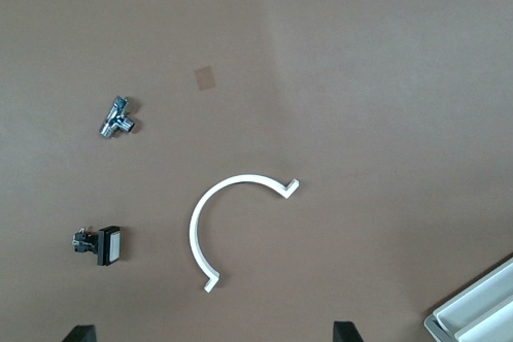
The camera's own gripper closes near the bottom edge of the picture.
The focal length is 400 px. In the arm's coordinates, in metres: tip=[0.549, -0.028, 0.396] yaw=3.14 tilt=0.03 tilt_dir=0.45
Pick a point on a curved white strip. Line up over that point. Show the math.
Curved white strip: at (244, 178)
Going straight down, the gripper lands at: (242, 196)
Offset right in the image: about 0.004 m
Offset up in the image: about 0.026 m
Image right, in the arm's axes = (cos(yaw), sin(yaw)) = (cos(3.14), sin(3.14)) = (-1.000, 0.002)
Image up, in the arm's axes = (-sin(yaw), cos(yaw)) = (-0.002, -1.000)
Move = offset right * image right + offset up * image up = 0.004 * (-1.000, 0.002) + 0.026 * (-0.002, -1.000) = (-0.004, -0.026) m
Goal = tip + move = (0.549, -0.028) + (-0.004, -0.026) = (0.545, -0.054) m
Distance to move = sqrt((-0.004)^2 + (-0.026)^2) = 0.026 m
Lined up to begin with (within 0.02 m)? 0.026 >= 0.02, so no
